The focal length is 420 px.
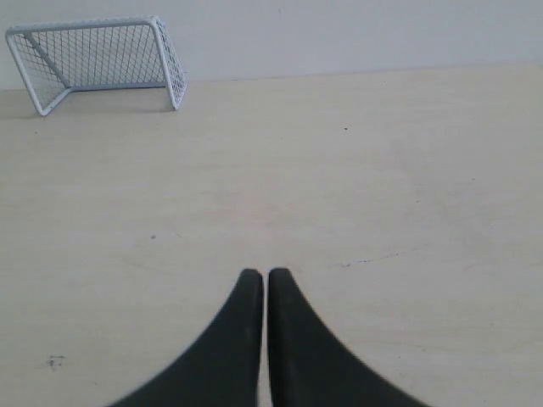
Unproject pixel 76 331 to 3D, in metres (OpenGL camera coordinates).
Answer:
(-0.142, -0.108, -0.311)

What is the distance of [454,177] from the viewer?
1.389 feet

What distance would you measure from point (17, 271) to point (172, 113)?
0.30m

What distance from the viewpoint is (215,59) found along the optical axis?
0.65m

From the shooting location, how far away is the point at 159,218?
0.41 meters

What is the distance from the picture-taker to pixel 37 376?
0.934ft

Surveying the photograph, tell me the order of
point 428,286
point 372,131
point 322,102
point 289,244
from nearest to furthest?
point 428,286 < point 289,244 < point 372,131 < point 322,102

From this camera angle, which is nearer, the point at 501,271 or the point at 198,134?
the point at 501,271

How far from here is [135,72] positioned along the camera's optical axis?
65.3 cm

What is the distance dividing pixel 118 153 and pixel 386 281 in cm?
35.1

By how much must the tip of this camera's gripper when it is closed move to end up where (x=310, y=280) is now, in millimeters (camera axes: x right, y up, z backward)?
(32, -43, -211)

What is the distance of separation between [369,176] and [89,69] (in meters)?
0.47

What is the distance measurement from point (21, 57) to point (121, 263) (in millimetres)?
382

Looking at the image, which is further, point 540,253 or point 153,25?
point 153,25

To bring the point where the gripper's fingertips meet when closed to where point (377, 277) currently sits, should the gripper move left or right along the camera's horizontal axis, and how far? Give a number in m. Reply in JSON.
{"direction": "right", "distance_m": 0.085}

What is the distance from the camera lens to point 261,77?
0.66m

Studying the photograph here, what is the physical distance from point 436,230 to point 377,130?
7.09 inches

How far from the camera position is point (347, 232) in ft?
1.22

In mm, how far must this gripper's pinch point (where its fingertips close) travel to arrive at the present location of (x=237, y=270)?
230

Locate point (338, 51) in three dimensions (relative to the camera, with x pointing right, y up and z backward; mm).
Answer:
(103, 201, -628)

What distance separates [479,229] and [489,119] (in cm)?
20.6

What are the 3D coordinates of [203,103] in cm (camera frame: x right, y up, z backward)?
(-9.7, 12.0, -60.9)

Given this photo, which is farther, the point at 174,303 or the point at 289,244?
the point at 289,244

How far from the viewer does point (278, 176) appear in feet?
1.47

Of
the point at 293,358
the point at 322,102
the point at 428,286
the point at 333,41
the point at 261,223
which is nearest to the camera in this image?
the point at 293,358

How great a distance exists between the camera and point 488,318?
293 millimetres

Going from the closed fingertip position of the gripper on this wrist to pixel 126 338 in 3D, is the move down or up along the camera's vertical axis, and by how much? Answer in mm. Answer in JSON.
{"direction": "down", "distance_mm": 78}
